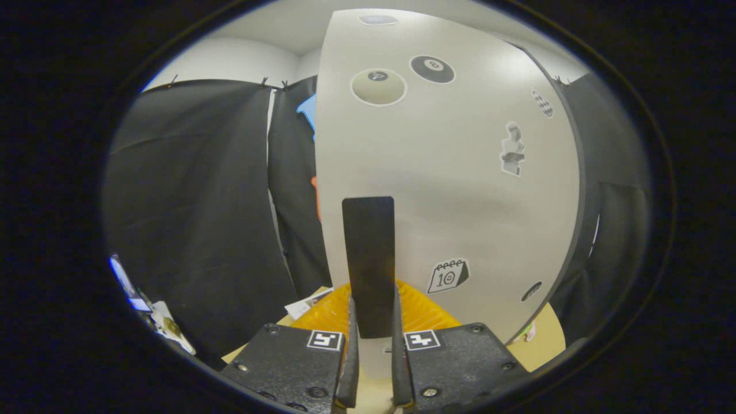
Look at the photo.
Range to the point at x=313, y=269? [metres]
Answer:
1.005 metres.
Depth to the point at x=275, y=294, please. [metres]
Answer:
0.960 metres.
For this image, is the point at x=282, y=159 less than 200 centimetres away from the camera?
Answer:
Yes.
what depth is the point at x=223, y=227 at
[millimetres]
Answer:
752 millimetres.
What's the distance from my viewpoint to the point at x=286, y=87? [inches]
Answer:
36.9 inches.
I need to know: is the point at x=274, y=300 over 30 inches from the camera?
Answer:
Yes.
